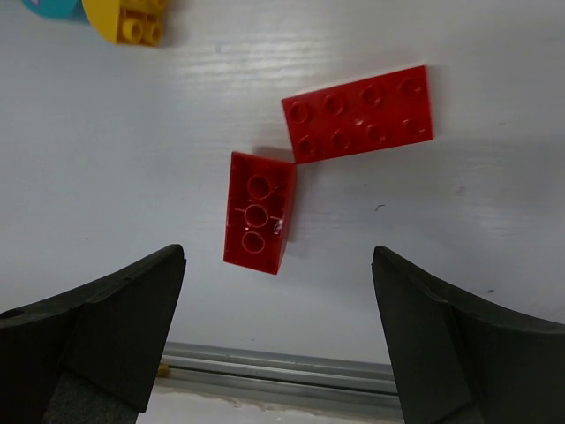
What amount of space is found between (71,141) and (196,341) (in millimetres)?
160

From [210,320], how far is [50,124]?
0.163 metres

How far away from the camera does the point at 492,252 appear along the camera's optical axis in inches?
7.11

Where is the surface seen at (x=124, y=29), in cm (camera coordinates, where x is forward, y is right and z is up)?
(15.3, -7.4, 8.1)

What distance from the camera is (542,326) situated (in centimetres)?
6.7

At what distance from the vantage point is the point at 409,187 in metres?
0.178

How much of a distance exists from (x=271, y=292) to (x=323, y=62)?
5.48 inches

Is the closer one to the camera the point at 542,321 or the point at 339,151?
the point at 542,321

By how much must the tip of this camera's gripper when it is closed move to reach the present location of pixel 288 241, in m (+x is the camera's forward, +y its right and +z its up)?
(0.057, 0.005, 0.000)

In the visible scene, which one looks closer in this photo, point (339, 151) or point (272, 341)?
point (339, 151)

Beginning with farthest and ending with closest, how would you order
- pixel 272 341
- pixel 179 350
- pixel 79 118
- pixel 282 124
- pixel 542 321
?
pixel 179 350, pixel 272 341, pixel 79 118, pixel 282 124, pixel 542 321

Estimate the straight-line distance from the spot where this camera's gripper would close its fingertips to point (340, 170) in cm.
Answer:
6.1

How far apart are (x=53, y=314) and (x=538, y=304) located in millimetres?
218

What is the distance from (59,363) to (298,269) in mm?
150

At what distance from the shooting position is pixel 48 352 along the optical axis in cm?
6.8

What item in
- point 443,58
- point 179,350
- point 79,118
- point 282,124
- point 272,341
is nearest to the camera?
point 443,58

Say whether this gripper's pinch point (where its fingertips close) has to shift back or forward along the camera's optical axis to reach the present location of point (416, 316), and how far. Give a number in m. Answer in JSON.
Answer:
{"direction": "back", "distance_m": 0.051}

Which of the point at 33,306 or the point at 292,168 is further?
the point at 292,168

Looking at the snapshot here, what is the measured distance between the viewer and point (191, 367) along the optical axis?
266 mm

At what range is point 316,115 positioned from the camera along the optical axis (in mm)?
157

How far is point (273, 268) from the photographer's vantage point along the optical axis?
18.8 centimetres

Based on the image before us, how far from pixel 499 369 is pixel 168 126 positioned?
189mm

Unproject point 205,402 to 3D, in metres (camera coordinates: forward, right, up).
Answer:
(0.266, -0.066, -0.149)

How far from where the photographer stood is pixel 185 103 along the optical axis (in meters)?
0.189

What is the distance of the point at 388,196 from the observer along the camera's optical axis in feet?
0.598

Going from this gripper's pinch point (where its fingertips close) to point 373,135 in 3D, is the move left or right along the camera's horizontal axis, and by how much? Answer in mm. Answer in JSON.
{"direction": "right", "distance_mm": 43}

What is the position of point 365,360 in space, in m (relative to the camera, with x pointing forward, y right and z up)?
(0.225, 0.049, -0.099)
